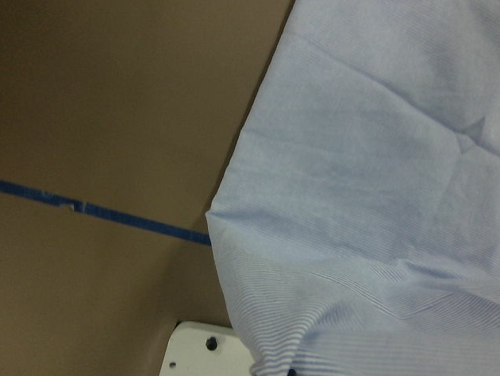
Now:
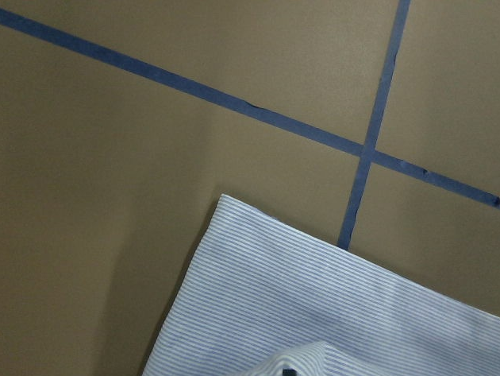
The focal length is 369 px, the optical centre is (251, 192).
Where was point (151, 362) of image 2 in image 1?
[293, 15]
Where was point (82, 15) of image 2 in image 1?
out of view
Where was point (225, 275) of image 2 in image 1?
out of view
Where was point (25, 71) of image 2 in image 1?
out of view
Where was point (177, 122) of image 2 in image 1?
out of view
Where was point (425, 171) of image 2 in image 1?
out of view
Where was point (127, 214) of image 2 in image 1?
out of view
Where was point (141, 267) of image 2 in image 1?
out of view
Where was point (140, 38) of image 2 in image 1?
out of view
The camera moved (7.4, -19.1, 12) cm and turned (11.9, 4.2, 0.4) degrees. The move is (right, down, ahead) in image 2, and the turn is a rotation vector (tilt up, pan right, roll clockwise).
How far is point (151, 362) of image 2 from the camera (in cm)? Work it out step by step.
Same point in image 1: (293, 15)
Lens distortion: small
Corrected for the turn = (293, 15) rotated by (-11.9, -4.2, -0.4) degrees = (263, 102)
Parallax in y = 102 - 362 = -260 px
Pixels from centre = 102 - 192 = -90 px
Depth = (focal length * move down - pixels from centre * move ahead) / parallax = (369 * (-19.1) - (-90) * 12) / (-260) = (-7047.9 - (-1080)) / (-260) = -5967.9 / (-260) = 23.0 cm
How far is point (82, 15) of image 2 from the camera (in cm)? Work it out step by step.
Same point in image 1: out of view, so can't triangulate
Depth: about 24.3 cm
